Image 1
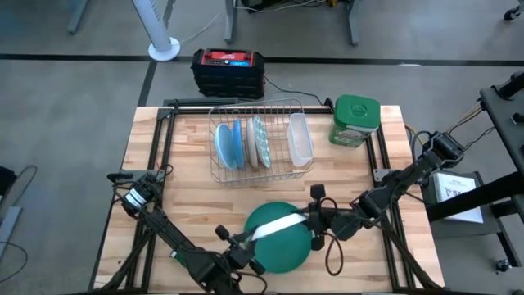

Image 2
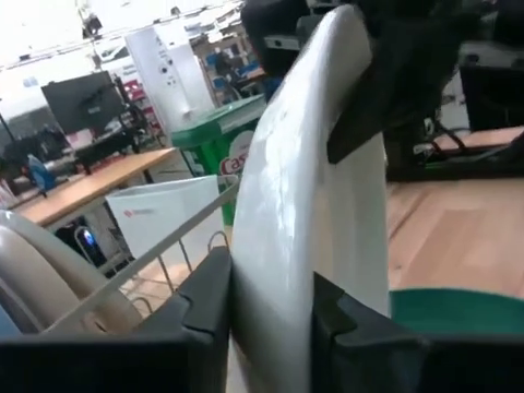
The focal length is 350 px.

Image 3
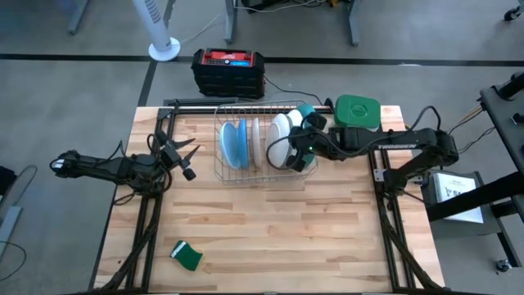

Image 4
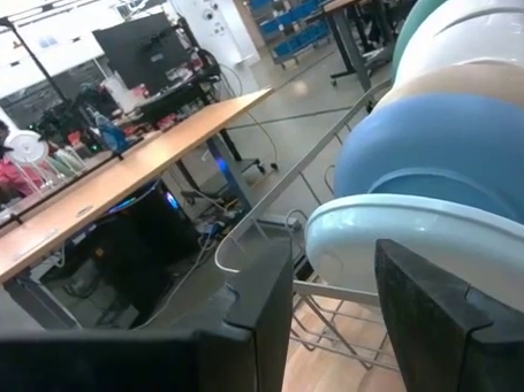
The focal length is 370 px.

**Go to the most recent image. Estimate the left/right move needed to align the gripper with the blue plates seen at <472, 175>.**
8.9cm to the right.

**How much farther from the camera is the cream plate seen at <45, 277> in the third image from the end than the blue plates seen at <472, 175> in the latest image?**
8.0cm.

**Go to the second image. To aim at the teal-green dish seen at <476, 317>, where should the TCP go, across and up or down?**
17.6cm to the right, then 11.0cm down.

